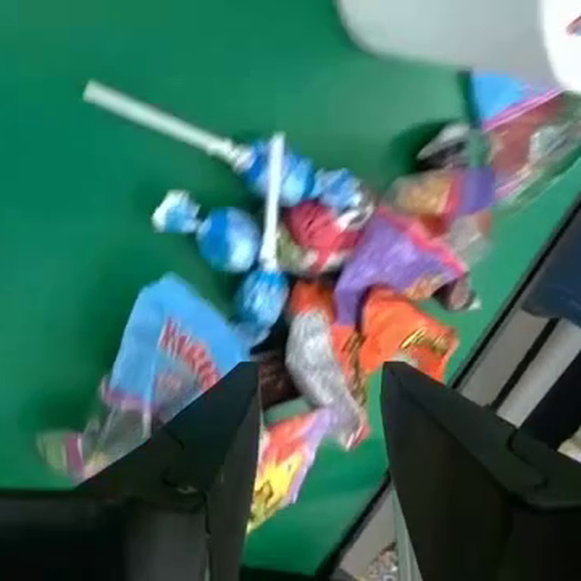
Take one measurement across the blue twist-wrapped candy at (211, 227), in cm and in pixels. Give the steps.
Actual size ≈ 3.6 cm
Edges: (166, 197), (257, 258)
Apparent size = √((257 − 166)² + (258 − 197)²) = 110 px
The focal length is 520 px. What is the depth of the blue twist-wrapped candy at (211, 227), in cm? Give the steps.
Depth = focal length × actual size ÷ apparent size = 520 × 3.6 ÷ 110 = 17.0 cm
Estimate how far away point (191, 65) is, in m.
0.16
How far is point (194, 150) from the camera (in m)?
0.17
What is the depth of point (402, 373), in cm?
9.6
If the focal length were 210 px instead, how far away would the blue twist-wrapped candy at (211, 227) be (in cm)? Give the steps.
Depth = focal length × actual size ÷ apparent size = 210 × 3.6 ÷ 110 = 6.9 cm
